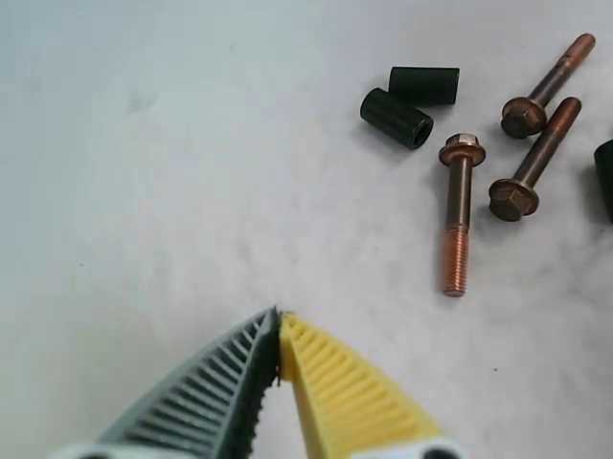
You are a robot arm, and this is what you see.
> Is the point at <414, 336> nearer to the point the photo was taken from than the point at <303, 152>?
yes
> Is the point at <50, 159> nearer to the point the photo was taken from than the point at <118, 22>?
yes
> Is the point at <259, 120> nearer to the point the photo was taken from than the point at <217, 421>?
no
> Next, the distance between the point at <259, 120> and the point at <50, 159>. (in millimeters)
133 millimeters
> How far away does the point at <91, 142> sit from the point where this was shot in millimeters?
262 millimeters
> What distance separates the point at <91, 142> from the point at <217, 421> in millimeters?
227 millimeters
